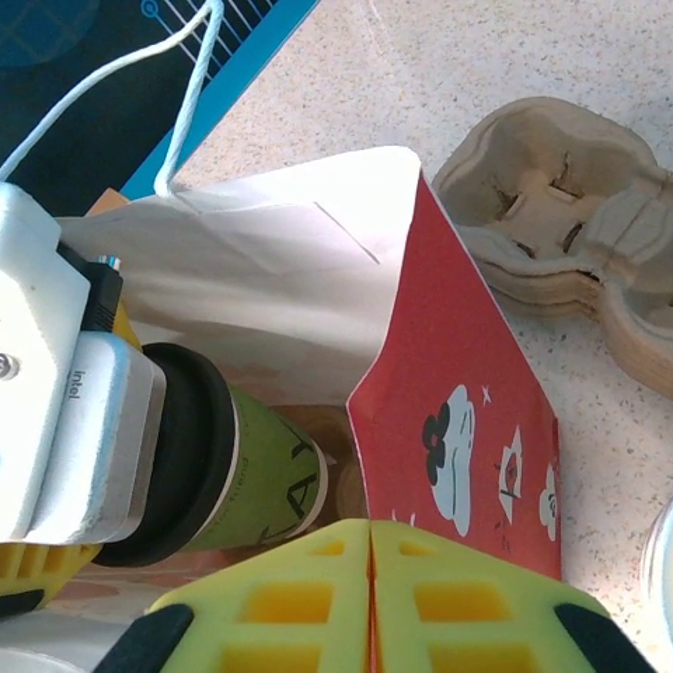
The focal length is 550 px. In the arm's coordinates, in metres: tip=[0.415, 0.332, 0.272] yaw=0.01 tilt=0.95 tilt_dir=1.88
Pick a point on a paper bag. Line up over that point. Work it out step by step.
Paper bag: pixel (466, 407)
Spot straight below the gripper: (542, 576)
Offset right in the image ≈ 0.008 m, ignoring height (the point only appears left of the landing spot because of the viewpoint)
Offset up in the image ≈ 0.037 m
Image right, in the arm's axes = (cos(yaw), sin(yaw)) = (cos(0.01), sin(0.01)) = (1.000, 0.010)
Image up, in the arm's axes = (-sin(yaw), cos(yaw)) = (-0.010, 1.000)
Move = offset right × image right + offset up × image up = 0.008 × (1.000, 0.010) + 0.037 × (-0.010, 1.000) = (0.008, 0.037) m
Target = tip + move = (0.415, 0.332) + (0.008, 0.037) = (0.423, 0.369) m
Distance to move = √(0.008² + 0.037²) = 0.038 m
Lined up to begin with (within 0.02 m)? 0.038 ≥ 0.02, so no
